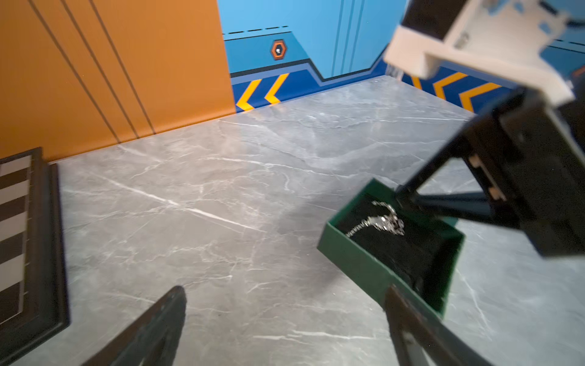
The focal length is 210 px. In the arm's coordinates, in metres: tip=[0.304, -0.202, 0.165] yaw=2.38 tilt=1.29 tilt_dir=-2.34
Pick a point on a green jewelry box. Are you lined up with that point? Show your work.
Green jewelry box: at (368, 272)
Spot straight below the gripper: (282, 358)
Offset right in the image: about 0.060 m
Offset up in the image: about 0.030 m
Image right, in the arm's axes = (cos(yaw), sin(yaw)) = (cos(2.38), sin(2.38)) = (-0.724, 0.690)
Image up, in the arm's axes = (-sin(yaw), cos(yaw)) = (-0.690, -0.724)
Move = offset right * image right + offset up * image up = 0.060 * (-0.724, 0.690) + 0.030 * (-0.690, -0.724) = (-0.064, 0.020) m
Goal = tip + move = (0.304, -0.202) + (-0.064, 0.020) = (0.240, -0.182) m
Length of the move = sqrt((-0.064)^2 + 0.020^2) = 0.067 m
Lined up (within 0.02 m)? 0.067 >= 0.02, so no
